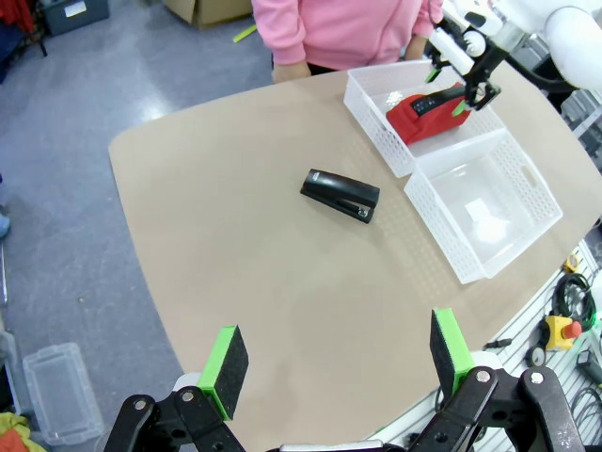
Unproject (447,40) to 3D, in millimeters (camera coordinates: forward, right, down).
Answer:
(404, 207, -271)

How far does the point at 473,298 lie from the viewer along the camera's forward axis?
51.6 cm

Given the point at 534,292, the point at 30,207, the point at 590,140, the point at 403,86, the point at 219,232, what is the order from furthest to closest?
the point at 590,140 > the point at 30,207 > the point at 403,86 > the point at 534,292 > the point at 219,232

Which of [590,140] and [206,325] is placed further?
[590,140]

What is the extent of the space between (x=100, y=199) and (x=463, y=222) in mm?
1523

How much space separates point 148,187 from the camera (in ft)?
1.620

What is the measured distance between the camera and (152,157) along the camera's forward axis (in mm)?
516

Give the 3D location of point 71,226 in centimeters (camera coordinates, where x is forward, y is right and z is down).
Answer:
(134.7, -108.2, -2.3)

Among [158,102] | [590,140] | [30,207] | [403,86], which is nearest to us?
[403,86]

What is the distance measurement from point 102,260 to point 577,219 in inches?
66.84

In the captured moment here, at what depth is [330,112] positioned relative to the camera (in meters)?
0.618

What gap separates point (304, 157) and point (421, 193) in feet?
0.664

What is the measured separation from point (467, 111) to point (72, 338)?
5.154ft

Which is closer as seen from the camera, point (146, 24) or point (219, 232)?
point (219, 232)

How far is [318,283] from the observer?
0.481 m

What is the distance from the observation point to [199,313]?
1.429 feet

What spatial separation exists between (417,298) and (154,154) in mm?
478

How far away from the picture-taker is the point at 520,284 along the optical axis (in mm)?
543

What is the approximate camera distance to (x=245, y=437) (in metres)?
0.378

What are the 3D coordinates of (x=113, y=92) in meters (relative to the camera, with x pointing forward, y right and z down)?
(1.691, -1.115, -0.819)

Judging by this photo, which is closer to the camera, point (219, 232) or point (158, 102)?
point (219, 232)

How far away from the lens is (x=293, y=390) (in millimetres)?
416

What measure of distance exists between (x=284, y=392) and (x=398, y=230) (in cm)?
30.5
